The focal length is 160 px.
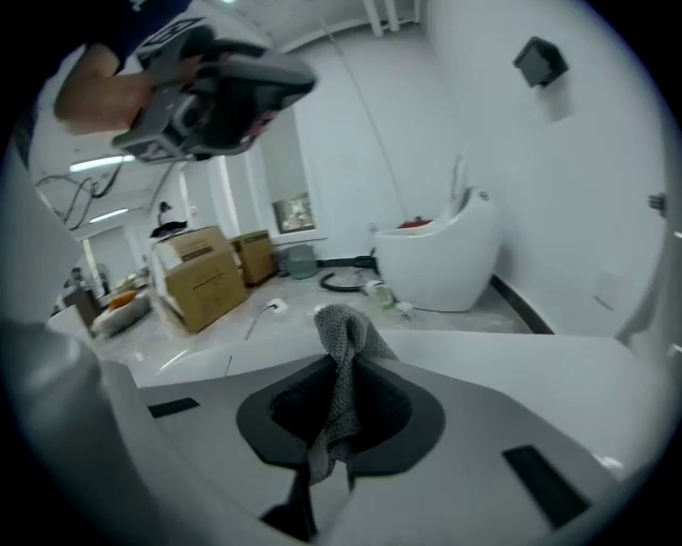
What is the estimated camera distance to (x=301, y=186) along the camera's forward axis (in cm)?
184.1

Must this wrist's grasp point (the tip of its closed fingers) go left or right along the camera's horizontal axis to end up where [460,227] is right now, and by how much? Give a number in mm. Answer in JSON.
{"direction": "right", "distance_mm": 499}

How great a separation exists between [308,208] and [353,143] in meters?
0.923

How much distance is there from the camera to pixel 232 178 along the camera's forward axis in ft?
7.103

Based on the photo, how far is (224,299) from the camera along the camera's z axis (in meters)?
1.111

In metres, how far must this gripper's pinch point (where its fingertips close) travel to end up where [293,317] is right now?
0.963

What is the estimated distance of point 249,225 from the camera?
2333mm

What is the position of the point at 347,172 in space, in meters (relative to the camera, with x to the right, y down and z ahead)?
(0.033, -1.059, 1.486)

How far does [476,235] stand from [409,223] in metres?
0.691

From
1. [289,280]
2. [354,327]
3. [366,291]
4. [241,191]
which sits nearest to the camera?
[354,327]

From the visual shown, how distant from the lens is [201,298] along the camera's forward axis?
92.8cm

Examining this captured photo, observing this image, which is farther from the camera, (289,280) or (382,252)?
(289,280)

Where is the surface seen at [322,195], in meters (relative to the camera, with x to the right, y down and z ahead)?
(-0.248, -0.892, 1.678)

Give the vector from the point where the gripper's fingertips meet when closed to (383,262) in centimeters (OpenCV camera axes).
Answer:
(22.6, -12.8, 79.8)

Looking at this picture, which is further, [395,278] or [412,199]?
[412,199]

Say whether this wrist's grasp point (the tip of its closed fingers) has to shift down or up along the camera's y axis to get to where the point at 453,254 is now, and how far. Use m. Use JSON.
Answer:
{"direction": "up", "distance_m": 0.149}

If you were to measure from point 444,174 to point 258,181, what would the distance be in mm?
2309

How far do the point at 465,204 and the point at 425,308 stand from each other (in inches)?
22.58

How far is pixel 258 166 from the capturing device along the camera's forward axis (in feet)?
6.281

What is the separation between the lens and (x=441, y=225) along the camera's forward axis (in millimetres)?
910

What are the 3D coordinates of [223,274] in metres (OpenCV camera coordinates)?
(-0.955, -0.011, 1.100)

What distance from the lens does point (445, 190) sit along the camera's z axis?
1190mm

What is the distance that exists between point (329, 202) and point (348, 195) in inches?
9.11

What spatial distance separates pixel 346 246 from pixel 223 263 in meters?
1.215

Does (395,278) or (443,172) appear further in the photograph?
(443,172)

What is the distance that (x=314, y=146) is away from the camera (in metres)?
1.495

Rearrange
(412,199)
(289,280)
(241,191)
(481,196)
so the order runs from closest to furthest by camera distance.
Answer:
(481,196) < (412,199) < (289,280) < (241,191)
